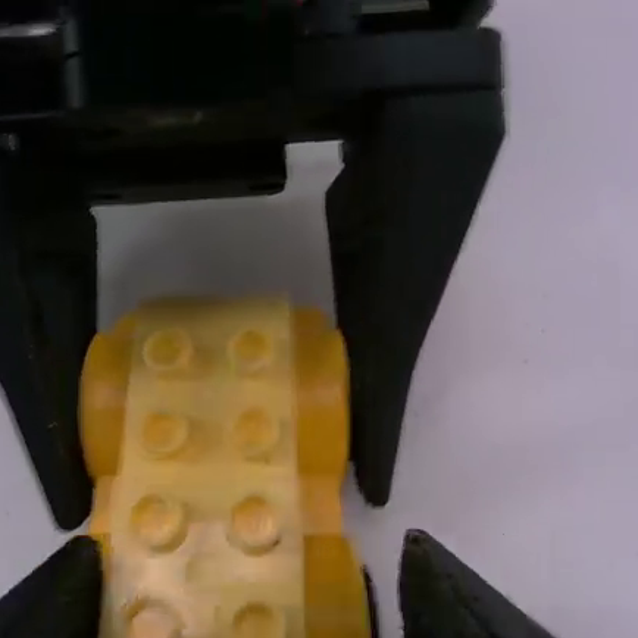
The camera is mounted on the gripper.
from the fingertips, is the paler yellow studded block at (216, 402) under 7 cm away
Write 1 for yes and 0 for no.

1

